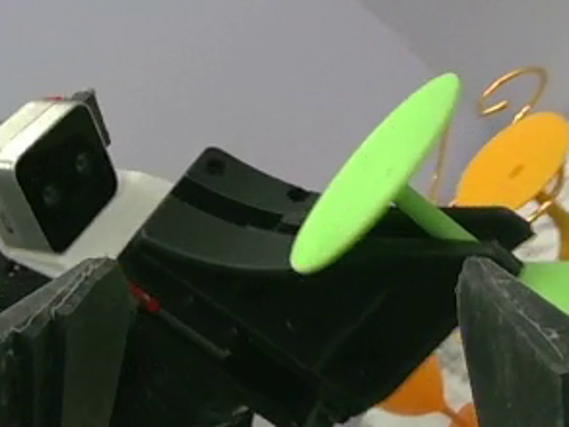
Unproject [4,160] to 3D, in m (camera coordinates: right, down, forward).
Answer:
(-0.089, -0.017, 0.244)

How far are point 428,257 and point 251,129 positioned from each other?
0.744 metres

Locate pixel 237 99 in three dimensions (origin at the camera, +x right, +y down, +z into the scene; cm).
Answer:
(-5.8, -14.2, 94.7)

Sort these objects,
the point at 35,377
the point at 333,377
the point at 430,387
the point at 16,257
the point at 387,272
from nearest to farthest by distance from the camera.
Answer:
the point at 35,377 < the point at 387,272 < the point at 333,377 < the point at 16,257 < the point at 430,387

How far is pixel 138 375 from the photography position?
31.2 cm

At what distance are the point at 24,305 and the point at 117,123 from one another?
2.565ft

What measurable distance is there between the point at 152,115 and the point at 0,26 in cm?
18.9

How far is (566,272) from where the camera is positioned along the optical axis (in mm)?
224

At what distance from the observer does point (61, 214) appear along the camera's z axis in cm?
26.4

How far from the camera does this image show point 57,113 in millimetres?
260

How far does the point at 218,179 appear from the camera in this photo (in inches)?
10.65

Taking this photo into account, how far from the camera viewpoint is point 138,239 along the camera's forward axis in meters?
0.252

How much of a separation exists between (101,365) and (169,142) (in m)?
0.784

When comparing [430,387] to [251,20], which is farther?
[251,20]

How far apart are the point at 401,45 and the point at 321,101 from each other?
16.1 centimetres

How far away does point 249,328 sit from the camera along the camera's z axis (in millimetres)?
256

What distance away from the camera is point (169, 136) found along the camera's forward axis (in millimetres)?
903

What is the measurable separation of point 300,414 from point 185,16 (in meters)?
0.736

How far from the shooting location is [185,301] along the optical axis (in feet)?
0.842

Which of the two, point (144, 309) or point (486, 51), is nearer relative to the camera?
point (144, 309)

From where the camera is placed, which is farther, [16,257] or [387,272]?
[16,257]

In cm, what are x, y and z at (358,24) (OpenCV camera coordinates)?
(10.2, -26.1, 103.7)

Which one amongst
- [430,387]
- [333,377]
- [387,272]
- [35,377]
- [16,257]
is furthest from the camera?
[430,387]
